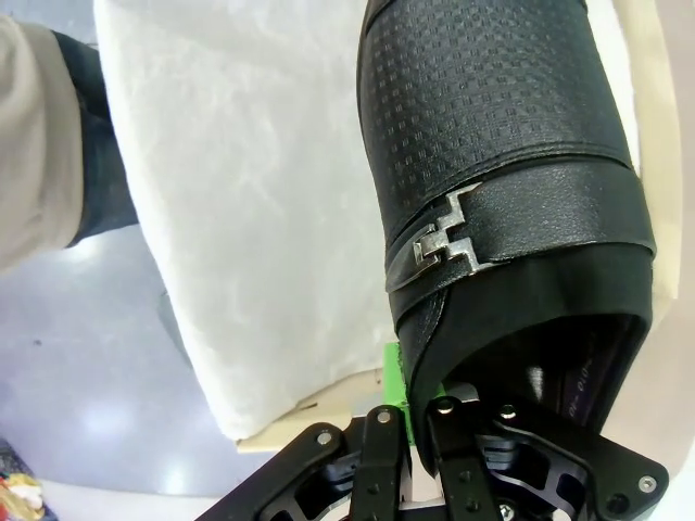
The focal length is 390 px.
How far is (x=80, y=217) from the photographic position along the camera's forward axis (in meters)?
0.44

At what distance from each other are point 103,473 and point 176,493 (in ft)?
1.64

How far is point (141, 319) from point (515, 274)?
1.55 m

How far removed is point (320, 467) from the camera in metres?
0.10

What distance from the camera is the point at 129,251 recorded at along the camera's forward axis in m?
1.26

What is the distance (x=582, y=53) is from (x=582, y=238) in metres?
0.06

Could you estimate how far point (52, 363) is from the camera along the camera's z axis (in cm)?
148.3

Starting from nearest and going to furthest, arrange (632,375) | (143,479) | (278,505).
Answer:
(278,505), (632,375), (143,479)

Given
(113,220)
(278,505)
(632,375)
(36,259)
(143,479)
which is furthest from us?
(143,479)

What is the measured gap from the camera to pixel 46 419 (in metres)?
1.64

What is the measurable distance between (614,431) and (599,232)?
17.73 inches

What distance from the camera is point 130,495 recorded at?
179.8 cm

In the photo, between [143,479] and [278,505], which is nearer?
[278,505]

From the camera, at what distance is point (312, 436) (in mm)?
108

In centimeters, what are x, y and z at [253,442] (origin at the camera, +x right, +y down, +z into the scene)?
(-7.6, 12.1, 26.8)

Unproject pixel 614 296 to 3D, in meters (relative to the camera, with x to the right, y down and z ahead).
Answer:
(0.069, 0.005, 0.089)

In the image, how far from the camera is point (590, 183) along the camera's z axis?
0.09 m

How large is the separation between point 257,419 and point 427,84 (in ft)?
0.84

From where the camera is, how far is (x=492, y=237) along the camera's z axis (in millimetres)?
97

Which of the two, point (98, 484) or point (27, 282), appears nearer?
point (27, 282)

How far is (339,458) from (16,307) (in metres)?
2.07

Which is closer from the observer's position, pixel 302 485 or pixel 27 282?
pixel 302 485

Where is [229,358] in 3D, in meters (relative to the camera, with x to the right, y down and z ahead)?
(-0.090, 0.056, 0.265)
